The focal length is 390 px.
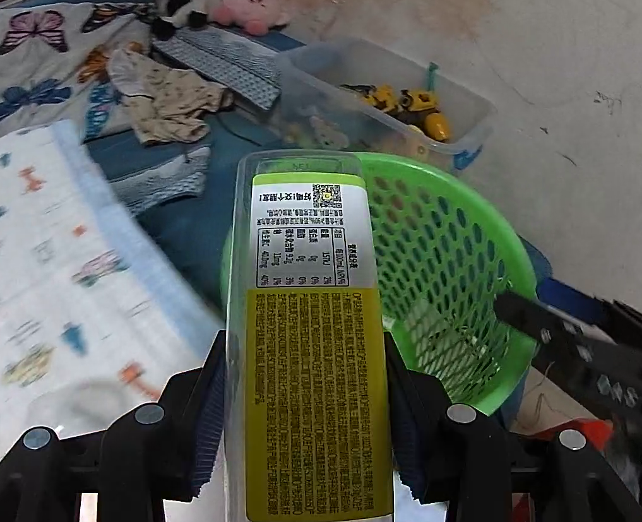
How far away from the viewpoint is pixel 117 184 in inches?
30.45

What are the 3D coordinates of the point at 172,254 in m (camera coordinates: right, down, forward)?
(-0.273, -0.011, 0.678)

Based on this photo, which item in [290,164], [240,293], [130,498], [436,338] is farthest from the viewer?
[436,338]

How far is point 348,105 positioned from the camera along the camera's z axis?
0.682 metres

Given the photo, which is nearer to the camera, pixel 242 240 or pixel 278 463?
pixel 278 463

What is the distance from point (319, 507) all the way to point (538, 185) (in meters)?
0.935

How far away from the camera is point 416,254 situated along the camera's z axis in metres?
0.447

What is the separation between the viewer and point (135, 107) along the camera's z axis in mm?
862

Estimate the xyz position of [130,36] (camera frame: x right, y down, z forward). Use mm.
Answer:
(-558, -663, 912)

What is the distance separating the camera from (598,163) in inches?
26.95

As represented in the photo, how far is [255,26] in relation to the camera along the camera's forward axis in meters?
0.949

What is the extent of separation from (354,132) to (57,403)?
67.8cm

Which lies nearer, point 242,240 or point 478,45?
point 242,240

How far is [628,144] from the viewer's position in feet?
2.017

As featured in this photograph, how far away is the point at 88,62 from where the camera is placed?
824 millimetres

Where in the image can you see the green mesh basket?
(454, 281)

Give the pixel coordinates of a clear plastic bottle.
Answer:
(310,351)

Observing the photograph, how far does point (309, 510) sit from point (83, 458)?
5.1 cm
